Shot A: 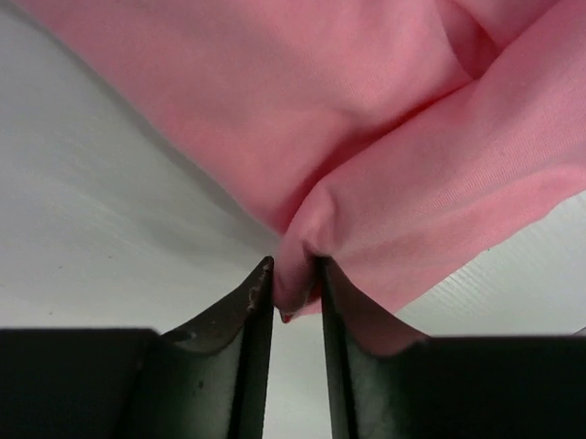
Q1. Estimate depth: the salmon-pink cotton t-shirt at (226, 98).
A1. 4.4in

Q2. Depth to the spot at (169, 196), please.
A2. 5.4in

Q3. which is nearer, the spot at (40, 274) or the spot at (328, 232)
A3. the spot at (328, 232)

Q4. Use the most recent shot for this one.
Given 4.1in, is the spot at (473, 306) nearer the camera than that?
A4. no

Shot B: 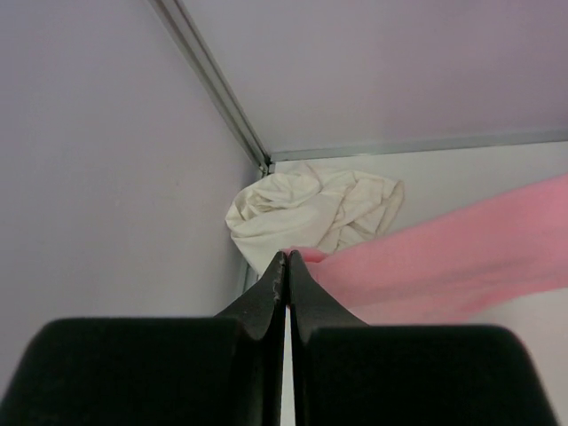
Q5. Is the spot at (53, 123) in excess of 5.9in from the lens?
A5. yes

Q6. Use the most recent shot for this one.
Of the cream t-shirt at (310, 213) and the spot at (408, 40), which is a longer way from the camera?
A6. the cream t-shirt at (310, 213)

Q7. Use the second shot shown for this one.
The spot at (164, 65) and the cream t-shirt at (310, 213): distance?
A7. 12.8in

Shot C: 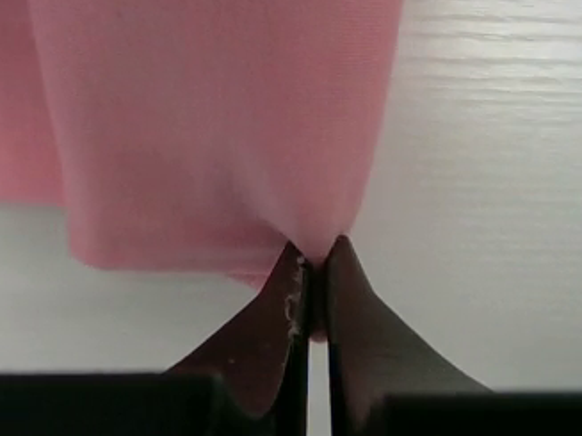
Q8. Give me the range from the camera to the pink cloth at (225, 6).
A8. 5.9in

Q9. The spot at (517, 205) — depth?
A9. 6.8in

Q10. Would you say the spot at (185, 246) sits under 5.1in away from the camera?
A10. no

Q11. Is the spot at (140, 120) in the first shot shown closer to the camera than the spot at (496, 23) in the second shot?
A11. yes

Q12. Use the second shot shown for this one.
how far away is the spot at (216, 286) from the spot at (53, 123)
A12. 15.0in

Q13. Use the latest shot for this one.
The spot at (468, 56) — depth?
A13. 6.1in

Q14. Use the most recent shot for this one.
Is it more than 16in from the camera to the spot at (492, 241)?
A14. no

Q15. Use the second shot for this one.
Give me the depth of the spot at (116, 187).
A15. 15.6in

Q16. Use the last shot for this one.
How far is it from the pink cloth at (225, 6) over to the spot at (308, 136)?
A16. 1.4in

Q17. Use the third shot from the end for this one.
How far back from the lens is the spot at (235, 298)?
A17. 4.0in

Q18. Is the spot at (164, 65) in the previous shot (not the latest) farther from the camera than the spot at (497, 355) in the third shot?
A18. yes

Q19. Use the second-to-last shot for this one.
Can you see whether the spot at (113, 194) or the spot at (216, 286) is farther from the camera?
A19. the spot at (216, 286)

